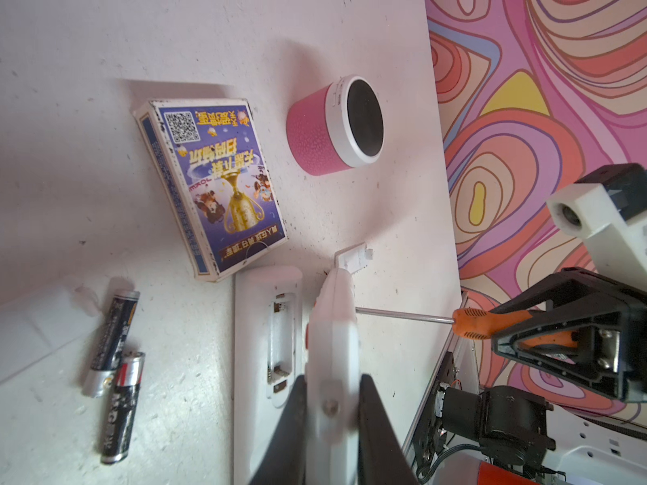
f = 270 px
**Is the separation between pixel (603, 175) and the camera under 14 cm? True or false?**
false

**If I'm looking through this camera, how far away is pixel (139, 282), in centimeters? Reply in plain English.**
The estimated depth of pixel (139, 282) from the camera is 13.9 cm.

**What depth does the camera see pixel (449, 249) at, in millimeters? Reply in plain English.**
Pixel (449, 249) appears at a camera distance of 567 mm.

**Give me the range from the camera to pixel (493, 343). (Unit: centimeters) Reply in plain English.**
The z-distance from the camera to pixel (493, 343) is 20.6 cm.

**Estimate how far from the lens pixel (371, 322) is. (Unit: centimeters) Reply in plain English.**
In camera coordinates, pixel (371, 322) has a depth of 31.2 cm.

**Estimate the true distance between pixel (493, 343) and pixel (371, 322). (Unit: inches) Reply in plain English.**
The distance from pixel (493, 343) to pixel (371, 322) is 5.1 in.

